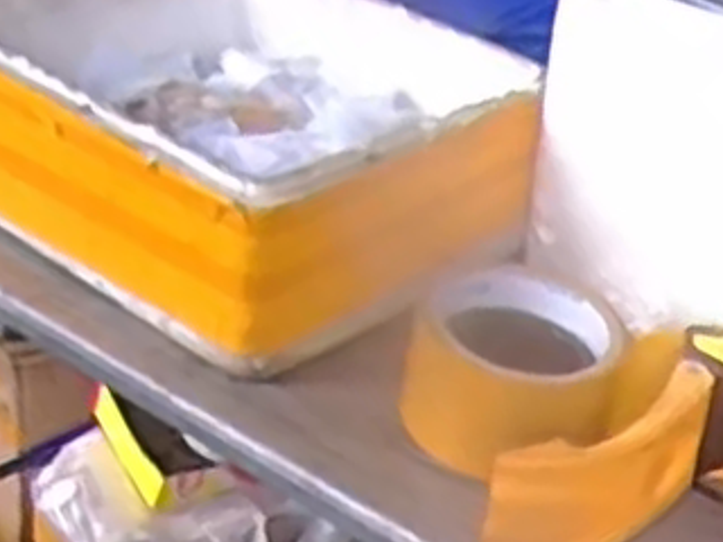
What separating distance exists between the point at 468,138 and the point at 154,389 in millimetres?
201

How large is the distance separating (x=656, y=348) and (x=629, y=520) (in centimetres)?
8.7

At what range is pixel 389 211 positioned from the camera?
673 millimetres

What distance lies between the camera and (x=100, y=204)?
70.5 centimetres

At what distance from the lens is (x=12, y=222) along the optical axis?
0.774 metres

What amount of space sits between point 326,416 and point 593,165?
20.9 centimetres

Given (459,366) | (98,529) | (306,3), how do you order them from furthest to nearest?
(98,529)
(306,3)
(459,366)

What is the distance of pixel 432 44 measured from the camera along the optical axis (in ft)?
2.621

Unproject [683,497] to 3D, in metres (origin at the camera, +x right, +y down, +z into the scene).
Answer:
(0.141, 0.099, 0.621)

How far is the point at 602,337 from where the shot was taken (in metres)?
0.660

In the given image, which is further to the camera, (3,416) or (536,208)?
(3,416)

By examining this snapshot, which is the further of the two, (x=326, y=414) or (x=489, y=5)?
(x=489, y=5)

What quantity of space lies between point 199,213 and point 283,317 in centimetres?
6.7

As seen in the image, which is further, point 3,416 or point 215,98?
point 3,416

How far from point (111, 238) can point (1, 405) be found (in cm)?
71.2

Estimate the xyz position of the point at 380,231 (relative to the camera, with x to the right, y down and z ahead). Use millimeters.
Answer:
(9, -18, 670)

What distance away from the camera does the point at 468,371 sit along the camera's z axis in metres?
0.626

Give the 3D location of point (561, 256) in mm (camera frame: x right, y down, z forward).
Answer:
(110, -8, 786)

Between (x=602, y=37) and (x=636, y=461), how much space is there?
0.242 m

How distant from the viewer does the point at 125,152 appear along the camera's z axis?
0.665 meters

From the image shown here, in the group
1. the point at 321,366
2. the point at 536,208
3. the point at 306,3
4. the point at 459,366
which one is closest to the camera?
the point at 459,366

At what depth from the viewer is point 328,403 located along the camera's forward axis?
68.1cm

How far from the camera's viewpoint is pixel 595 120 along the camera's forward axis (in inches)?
29.45
